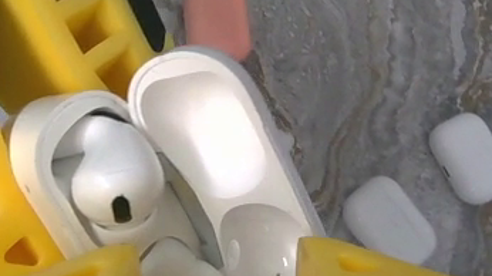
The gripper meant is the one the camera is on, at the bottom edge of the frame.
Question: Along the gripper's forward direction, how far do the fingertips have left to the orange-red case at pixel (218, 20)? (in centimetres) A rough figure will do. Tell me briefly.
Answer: About 29 cm, forward only.

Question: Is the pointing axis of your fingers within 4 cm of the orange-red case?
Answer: No

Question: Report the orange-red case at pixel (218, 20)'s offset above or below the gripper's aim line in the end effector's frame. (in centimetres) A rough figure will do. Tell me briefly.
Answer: Shift 7 cm down.

